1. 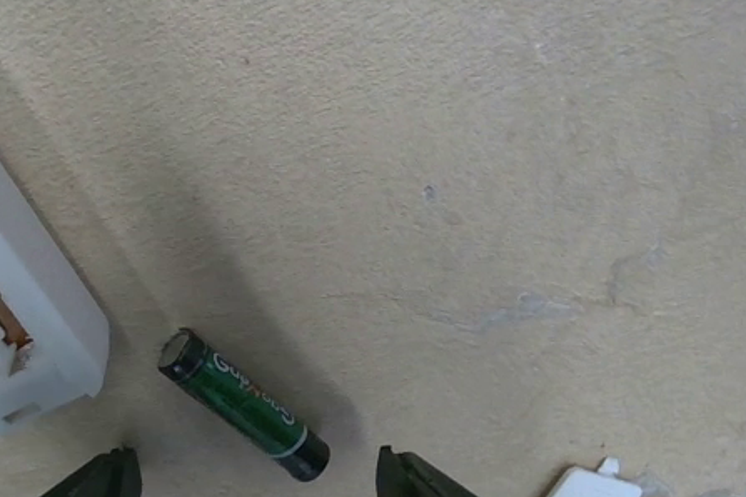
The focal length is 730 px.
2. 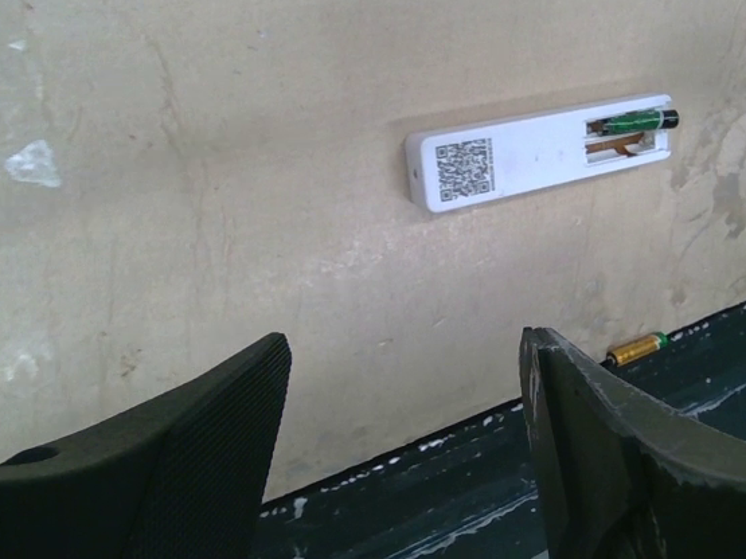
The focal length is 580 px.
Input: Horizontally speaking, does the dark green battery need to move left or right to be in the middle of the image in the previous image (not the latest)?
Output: Right
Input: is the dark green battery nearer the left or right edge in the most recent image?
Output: Right
